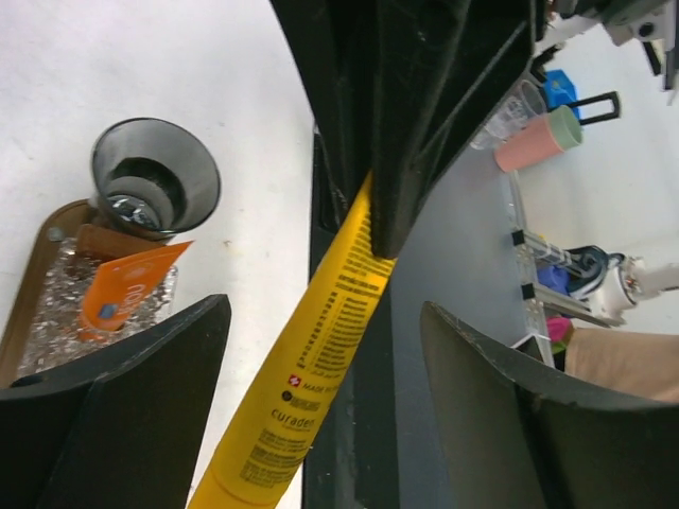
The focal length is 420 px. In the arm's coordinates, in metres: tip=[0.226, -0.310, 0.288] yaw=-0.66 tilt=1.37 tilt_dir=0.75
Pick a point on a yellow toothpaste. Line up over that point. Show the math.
Yellow toothpaste: pixel (272, 429)
Spot straight below the gripper: (323, 307)
Offset right in the image ≈ -0.013 m
Offset up in the image ≈ -0.042 m
Image right, in the arm's axes = (cos(yaw), sin(yaw)) = (cos(-0.66), sin(-0.66)) = (0.790, -0.613)
Image up, in the arm's axes = (-sin(yaw), cos(yaw)) = (0.613, 0.790)
Move = offset right × image right + offset up × image up = -0.013 × (0.790, -0.613) + (-0.042) × (0.613, 0.790) = (-0.036, -0.025) m
Target = tip + move = (0.226, -0.310) + (-0.036, -0.025) = (0.190, -0.335) m
Length of the move = √((-0.036)² + (-0.025)²) = 0.044 m
Already lined up (within 0.02 m)? 0.044 ≥ 0.02, so no
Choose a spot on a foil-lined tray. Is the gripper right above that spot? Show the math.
Foil-lined tray: pixel (53, 345)
Spot straight below the gripper: (323, 307)
Offset right in the image ≈ -0.070 m
Offset up in the image ≈ 0.008 m, ignoring height (the point only appears below the landing spot because of the viewpoint)
Image right, in the arm's axes = (cos(yaw), sin(yaw)) = (cos(-0.66), sin(-0.66)) = (0.790, -0.613)
Image up, in the arm's axes = (-sin(yaw), cos(yaw)) = (0.613, 0.790)
Move = offset right × image right + offset up × image up = -0.070 × (0.790, -0.613) + 0.008 × (0.613, 0.790) = (-0.050, 0.049) m
Target = tip + move = (0.226, -0.310) + (-0.050, 0.049) = (0.176, -0.261) m
Length of the move = √((-0.050)² + 0.049²) = 0.070 m
Lined up (within 0.02 m)? 0.070 ≥ 0.02, so no
